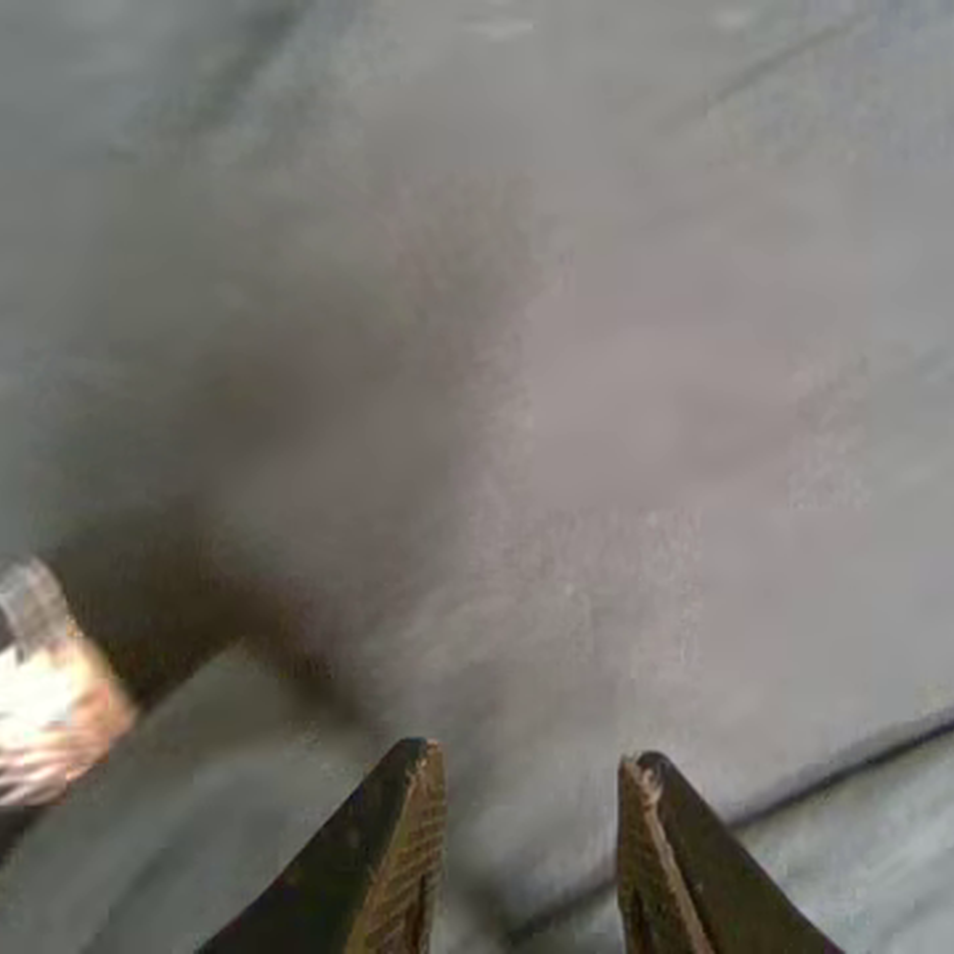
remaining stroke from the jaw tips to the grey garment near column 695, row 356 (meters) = 0.10
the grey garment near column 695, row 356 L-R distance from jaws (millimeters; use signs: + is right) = 34
